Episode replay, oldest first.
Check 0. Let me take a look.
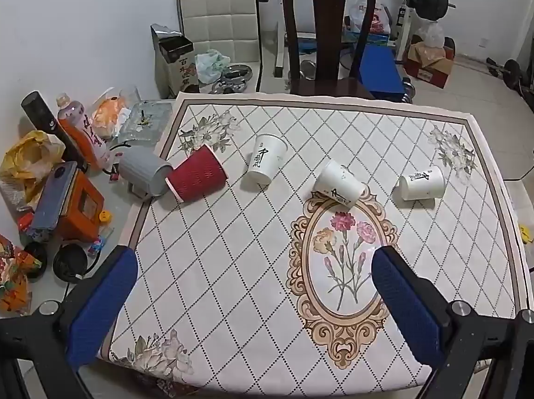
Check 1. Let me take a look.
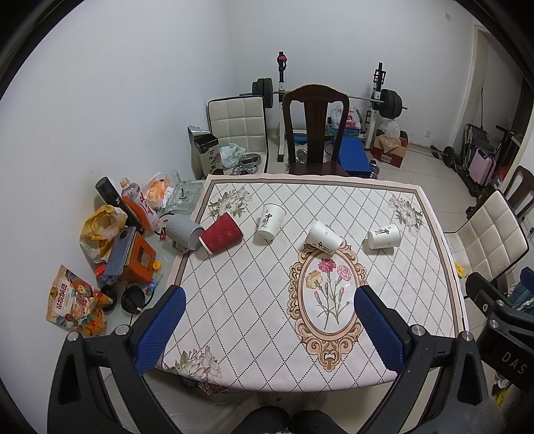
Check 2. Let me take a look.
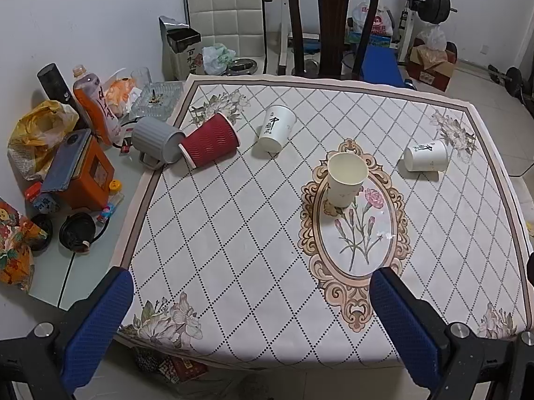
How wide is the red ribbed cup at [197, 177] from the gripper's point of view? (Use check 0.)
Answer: Approximately 11.1 centimetres
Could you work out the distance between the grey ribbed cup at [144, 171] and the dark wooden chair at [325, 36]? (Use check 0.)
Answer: Approximately 104.2 centimetres
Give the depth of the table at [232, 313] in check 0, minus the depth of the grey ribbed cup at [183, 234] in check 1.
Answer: -10.4 centimetres
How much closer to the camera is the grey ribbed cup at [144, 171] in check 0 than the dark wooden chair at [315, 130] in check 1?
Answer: 63.6 centimetres
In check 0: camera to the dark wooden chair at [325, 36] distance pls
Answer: Approximately 119.0 centimetres
